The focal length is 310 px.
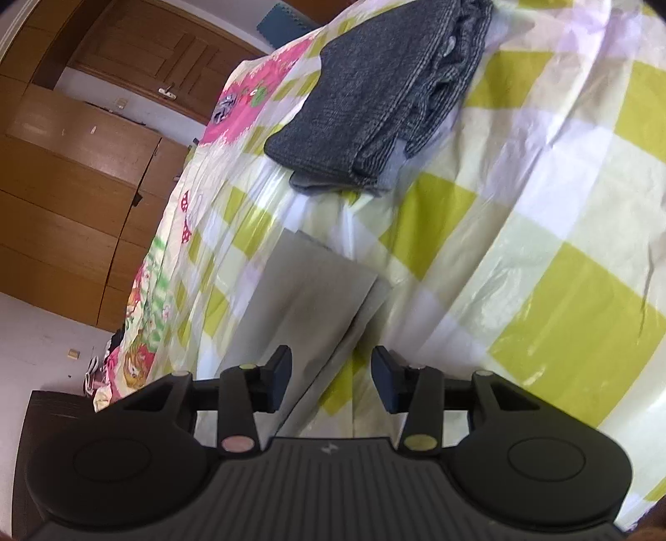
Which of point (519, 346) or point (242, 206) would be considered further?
point (242, 206)

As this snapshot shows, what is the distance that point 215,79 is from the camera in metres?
2.303

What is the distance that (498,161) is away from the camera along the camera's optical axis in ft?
0.439

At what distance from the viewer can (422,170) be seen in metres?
0.187

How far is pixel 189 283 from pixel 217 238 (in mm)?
134

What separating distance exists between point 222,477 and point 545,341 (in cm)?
11.2

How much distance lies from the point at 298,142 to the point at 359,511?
0.278 meters

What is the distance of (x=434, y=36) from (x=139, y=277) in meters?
1.313

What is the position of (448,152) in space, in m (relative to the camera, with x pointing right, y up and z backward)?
(0.075, 0.079, -0.170)

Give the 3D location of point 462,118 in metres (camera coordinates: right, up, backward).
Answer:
(0.088, 0.106, -0.170)

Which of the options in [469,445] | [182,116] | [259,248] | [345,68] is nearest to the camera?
[469,445]

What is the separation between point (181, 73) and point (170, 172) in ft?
3.495

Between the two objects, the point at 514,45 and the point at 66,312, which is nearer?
the point at 514,45

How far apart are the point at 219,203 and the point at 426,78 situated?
403 millimetres

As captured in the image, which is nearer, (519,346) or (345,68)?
(519,346)

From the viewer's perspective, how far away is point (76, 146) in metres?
1.544

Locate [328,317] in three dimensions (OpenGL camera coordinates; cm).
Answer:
(0.0, -2.1, -17.2)

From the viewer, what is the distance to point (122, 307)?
220.5 centimetres

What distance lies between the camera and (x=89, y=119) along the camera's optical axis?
1.521m

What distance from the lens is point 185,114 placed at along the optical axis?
2.320 m

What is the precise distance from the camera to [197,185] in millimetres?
742

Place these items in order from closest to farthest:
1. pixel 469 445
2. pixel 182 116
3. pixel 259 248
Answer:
pixel 469 445, pixel 259 248, pixel 182 116

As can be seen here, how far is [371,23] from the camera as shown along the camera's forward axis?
248 mm
